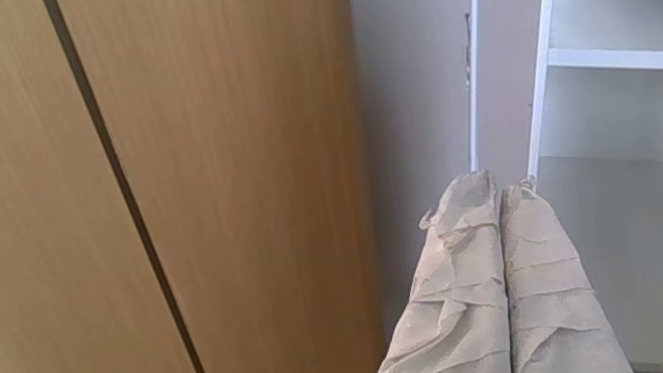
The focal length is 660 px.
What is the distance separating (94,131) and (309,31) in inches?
6.63

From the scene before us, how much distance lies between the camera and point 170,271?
527 mm

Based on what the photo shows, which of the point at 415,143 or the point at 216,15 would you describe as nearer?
the point at 216,15

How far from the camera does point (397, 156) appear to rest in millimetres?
567

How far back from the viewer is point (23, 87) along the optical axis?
1.458ft

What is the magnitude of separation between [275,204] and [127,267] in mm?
145

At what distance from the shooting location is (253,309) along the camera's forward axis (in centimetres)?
53.9

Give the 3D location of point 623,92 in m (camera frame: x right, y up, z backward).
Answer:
(0.477, 0.155, -1.024)

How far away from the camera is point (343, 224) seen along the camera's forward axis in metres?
0.467

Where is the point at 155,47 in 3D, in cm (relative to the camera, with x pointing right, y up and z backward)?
(-10.1, 8.0, -40.7)

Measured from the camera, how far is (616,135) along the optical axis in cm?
106.8

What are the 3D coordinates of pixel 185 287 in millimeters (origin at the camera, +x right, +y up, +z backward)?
(-113, -81, -535)

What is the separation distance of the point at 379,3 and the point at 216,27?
146mm

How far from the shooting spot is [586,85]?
3.379 ft

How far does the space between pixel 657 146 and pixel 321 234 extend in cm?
82.6

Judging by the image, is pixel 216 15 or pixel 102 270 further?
pixel 102 270

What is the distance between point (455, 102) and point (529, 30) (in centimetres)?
8.1

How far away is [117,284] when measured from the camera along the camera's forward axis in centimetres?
54.7

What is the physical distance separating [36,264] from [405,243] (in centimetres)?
31.1

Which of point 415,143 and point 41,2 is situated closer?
point 41,2

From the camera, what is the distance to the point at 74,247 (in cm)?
52.9
